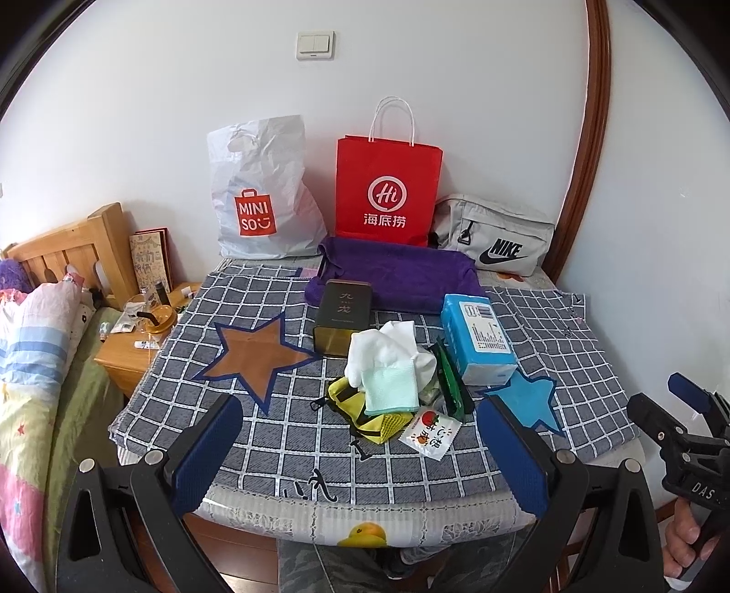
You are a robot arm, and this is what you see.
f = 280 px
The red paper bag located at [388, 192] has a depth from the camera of 22.5in.
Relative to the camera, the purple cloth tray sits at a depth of 24.0in.
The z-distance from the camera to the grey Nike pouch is 24.3in.
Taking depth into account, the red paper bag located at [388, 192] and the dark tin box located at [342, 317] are 13.2in apart.
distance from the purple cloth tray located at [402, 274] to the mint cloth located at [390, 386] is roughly 13.5in
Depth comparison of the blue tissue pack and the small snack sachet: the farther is the blue tissue pack.
